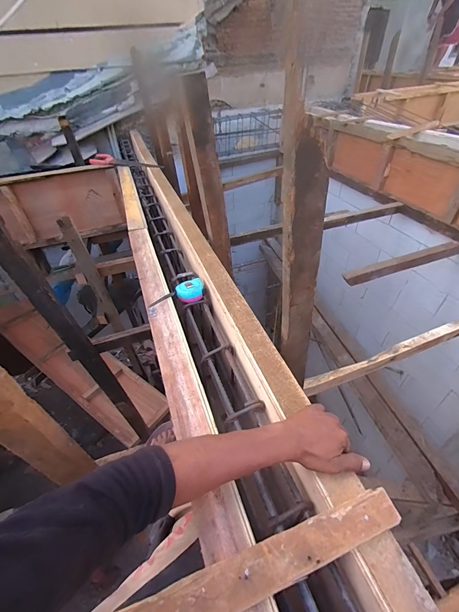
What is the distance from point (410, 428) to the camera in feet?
5.551

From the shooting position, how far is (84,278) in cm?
156.9

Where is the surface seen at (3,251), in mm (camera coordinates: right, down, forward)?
(-622, -149, 778)

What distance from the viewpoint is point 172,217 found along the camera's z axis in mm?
1098

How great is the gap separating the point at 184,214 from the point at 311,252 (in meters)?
0.726

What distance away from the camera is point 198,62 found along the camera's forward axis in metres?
2.170

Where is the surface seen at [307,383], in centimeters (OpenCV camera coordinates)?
(25.0, 24.8, 90.4)

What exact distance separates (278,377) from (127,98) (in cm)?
261.3

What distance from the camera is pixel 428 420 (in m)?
2.076

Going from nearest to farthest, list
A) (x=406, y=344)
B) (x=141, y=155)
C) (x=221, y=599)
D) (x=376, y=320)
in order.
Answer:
(x=221, y=599), (x=406, y=344), (x=141, y=155), (x=376, y=320)

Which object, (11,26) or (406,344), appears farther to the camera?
(11,26)

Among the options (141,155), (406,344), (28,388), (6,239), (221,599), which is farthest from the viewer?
(28,388)

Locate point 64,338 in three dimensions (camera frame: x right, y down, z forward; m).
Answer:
(-0.616, 0.120, 1.057)

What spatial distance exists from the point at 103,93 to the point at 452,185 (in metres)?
2.408

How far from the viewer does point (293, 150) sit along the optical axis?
0.382 m

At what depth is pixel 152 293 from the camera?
2.484 feet

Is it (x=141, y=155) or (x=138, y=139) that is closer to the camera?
(x=141, y=155)

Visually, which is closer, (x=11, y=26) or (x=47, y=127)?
(x=11, y=26)

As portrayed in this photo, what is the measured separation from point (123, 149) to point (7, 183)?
112.6cm

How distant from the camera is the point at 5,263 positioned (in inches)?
31.08

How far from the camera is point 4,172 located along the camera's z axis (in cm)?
209.4

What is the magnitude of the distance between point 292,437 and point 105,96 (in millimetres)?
2657

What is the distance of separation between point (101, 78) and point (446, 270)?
2.684 meters
